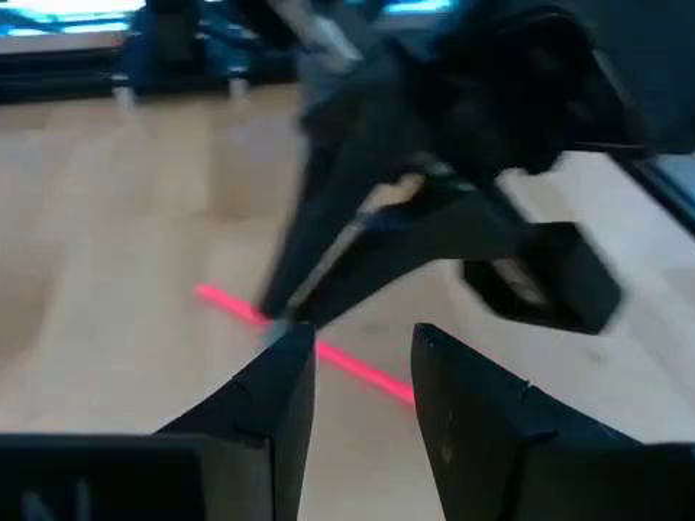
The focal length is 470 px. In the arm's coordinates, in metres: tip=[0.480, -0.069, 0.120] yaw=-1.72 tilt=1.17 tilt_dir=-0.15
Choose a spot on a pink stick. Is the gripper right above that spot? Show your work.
Pink stick: pixel (335, 355)
Going straight down, the gripper lands: below the image
Offset right in the image ≈ -0.003 m
Offset up in the image ≈ 0.083 m
Image right, in the arm's axes = (cos(yaw), sin(yaw)) = (cos(-1.72), sin(-1.72)) = (-0.149, -0.989)
Image up, in the arm's axes = (-sin(yaw), cos(yaw)) = (0.989, -0.149)
Move = offset right × image right + offset up × image up = -0.003 × (-0.149, -0.989) + 0.083 × (0.989, -0.149) = (0.083, -0.009) m
New position = tip + move = (0.480, -0.069) + (0.083, -0.009) = (0.563, -0.078) m
Distance to move = √(0.083² + (-0.009)²) = 0.083 m
Lined up (within 0.02 m)? 0.083 ≥ 0.02, so no
